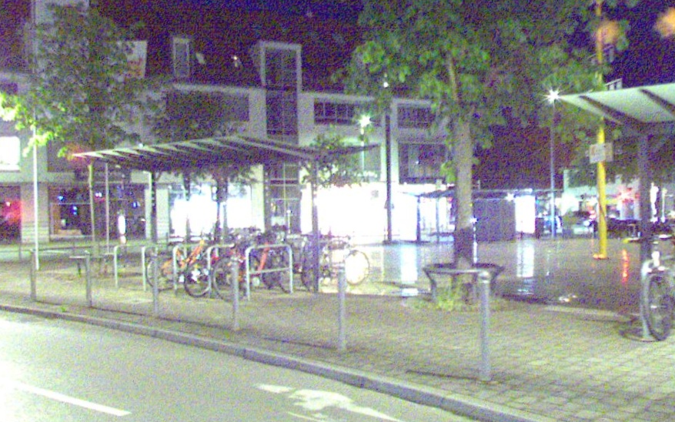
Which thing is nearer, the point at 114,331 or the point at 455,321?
the point at 455,321

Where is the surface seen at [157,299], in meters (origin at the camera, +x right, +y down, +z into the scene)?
(-3.11, 1.50, 13.22)

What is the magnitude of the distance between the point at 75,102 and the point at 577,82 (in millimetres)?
13466

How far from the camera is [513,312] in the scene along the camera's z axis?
33.8 feet

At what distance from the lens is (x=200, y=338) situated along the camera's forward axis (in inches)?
360

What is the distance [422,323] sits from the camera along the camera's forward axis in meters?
9.47

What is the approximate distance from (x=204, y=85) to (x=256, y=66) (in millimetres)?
4578

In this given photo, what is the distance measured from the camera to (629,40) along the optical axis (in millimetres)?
10405

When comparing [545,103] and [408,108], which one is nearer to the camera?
[545,103]

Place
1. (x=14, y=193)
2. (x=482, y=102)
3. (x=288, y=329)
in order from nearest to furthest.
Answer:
(x=288, y=329), (x=482, y=102), (x=14, y=193)

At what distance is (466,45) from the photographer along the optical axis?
10.7 m

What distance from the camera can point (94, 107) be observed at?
18.3 m

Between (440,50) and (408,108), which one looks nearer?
(440,50)

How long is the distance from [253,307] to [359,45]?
4097 mm

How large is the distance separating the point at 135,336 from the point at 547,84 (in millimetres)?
6097

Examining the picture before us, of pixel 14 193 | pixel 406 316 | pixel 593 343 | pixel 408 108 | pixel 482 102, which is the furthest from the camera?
pixel 408 108

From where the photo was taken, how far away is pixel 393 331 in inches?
350

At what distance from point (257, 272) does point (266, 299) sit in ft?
1.56

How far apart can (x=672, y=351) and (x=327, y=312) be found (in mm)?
4812

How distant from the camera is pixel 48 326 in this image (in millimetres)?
11202

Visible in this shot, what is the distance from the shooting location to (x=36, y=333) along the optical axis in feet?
35.1

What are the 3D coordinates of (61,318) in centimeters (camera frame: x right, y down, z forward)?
(-429, 161, 1185)

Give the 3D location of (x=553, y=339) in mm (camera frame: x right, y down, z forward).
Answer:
(2253, 1303, 8050)
